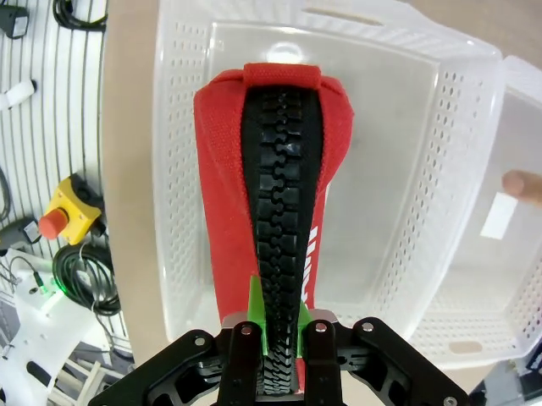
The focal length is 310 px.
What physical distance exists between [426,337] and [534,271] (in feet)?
0.564

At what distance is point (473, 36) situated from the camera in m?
0.194

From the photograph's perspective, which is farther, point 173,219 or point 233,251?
point 173,219

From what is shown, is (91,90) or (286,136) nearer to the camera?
(286,136)

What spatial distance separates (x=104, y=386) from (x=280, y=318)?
2.653m

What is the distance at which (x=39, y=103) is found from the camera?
37.0 centimetres

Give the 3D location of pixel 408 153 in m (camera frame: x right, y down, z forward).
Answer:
(0.117, -0.046, 0.243)

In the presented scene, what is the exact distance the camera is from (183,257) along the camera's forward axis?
0.258m

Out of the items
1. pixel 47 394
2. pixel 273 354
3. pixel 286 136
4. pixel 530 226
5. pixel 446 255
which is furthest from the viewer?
pixel 47 394

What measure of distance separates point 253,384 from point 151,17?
0.265m

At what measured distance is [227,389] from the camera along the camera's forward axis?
0.238 ft

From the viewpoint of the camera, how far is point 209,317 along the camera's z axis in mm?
292

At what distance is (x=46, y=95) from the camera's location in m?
0.365

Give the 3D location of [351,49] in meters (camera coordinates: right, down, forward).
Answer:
(0.061, -0.122, 0.211)

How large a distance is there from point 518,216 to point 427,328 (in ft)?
0.533

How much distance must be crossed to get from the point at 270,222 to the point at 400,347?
0.203ft

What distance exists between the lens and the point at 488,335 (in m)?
0.286

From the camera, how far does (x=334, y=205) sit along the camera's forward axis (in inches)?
10.60

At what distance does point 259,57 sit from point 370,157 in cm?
12.3

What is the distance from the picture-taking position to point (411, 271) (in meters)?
0.243

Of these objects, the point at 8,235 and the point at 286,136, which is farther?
the point at 8,235

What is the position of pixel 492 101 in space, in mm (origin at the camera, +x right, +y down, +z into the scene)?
(141, -67, 152)

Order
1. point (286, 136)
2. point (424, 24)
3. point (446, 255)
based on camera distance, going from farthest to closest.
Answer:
point (446, 255) > point (424, 24) > point (286, 136)
